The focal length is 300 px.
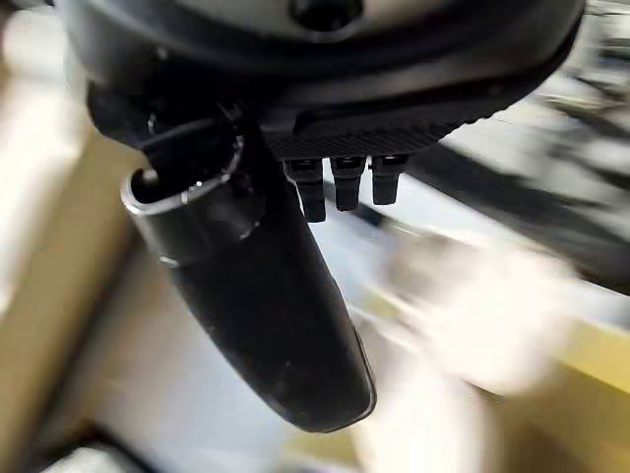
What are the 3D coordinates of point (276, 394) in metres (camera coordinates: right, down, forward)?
(-0.010, 0.041, 0.081)

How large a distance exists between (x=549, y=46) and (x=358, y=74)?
3.3 cm

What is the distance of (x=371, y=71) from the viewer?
0.05m

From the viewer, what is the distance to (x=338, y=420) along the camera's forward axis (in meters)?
0.09

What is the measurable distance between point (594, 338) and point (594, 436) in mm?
64

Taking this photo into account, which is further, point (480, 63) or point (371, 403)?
point (371, 403)

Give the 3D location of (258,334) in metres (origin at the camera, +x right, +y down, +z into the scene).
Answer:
(-0.013, 0.021, 0.070)

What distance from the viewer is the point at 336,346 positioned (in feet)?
0.26

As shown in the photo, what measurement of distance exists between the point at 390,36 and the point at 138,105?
0.139 feet

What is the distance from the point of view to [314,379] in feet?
0.27

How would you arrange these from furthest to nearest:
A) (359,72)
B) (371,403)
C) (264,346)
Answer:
(371,403) > (264,346) > (359,72)

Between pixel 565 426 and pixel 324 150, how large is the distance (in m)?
0.24

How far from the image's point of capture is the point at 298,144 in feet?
0.22

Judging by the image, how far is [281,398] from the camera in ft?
0.27

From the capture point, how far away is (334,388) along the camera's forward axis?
0.280 ft

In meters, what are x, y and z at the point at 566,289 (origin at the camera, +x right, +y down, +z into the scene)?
(0.170, 0.029, 0.200)

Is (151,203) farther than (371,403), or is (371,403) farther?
(371,403)

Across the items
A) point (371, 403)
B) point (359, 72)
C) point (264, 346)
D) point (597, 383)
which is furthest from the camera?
point (597, 383)

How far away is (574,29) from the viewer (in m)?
0.05

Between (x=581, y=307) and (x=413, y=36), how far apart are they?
0.850ft

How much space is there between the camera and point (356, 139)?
6.7 cm

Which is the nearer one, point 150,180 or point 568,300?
point 150,180

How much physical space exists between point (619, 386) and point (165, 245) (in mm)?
248
